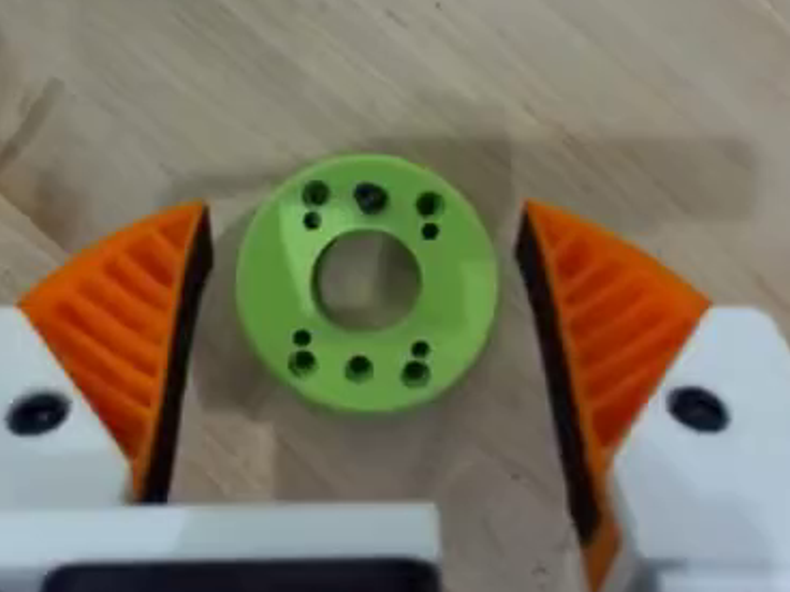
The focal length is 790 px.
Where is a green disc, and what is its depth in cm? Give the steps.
Location: (374, 372)
Opposite edges: (237, 283), (496, 283)
Size in the image = 496 - 237 = 259 px
Actual size ≈ 8.7 cm
Depth = focal length * actual size / size in the image = 790 * 8.7 / 259 = 26.5 cm
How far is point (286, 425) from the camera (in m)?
0.282
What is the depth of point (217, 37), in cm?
28.1
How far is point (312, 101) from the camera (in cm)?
28.1
